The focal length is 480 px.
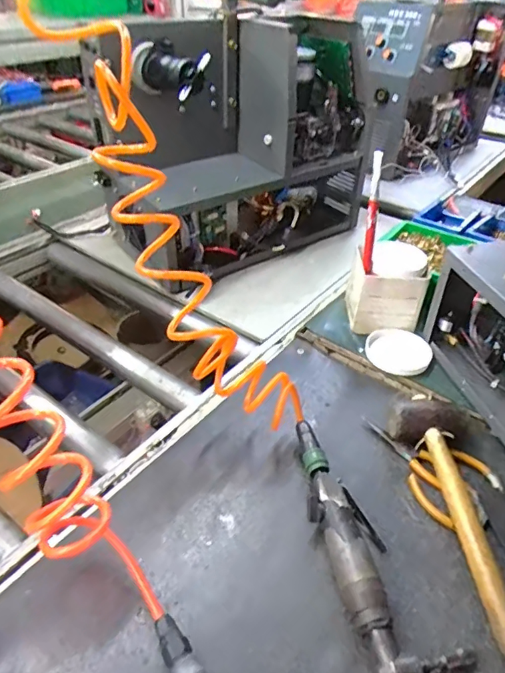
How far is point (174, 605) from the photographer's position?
0.480 m

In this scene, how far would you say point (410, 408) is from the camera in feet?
1.987

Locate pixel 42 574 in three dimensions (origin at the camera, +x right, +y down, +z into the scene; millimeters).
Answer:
(-217, 246, 500)

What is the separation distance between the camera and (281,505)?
0.564m

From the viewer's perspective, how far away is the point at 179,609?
0.479m

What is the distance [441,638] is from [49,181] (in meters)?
1.363

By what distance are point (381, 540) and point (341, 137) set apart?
0.817 metres

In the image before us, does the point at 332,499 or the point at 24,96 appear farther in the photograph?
the point at 24,96

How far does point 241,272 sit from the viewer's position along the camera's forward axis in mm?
992

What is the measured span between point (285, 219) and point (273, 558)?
67.9cm

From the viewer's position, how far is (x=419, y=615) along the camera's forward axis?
0.472 m

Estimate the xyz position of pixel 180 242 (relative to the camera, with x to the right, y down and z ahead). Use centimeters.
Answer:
(-14.0, -18.3, 92.7)

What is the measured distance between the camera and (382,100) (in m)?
1.273

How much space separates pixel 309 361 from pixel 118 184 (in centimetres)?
48.9

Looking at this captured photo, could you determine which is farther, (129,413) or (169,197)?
(129,413)

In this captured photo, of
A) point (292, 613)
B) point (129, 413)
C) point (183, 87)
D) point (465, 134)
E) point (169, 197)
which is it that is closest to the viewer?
point (292, 613)

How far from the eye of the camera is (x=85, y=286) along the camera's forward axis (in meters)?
2.035

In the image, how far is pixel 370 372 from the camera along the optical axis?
73.8 centimetres

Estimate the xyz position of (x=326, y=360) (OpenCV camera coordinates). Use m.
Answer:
(0.120, 0.039, 0.769)

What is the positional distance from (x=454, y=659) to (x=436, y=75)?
1.544m

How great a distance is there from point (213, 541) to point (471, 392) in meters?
0.414

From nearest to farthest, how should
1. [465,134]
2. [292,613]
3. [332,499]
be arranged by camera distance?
1. [292,613]
2. [332,499]
3. [465,134]

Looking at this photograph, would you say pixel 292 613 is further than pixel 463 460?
No
